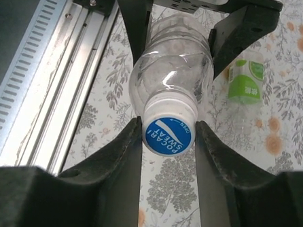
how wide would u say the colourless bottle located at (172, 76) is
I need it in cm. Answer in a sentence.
It measures about 5.6 cm.
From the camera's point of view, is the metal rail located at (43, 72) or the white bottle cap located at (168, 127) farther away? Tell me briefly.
The metal rail, I'd say.
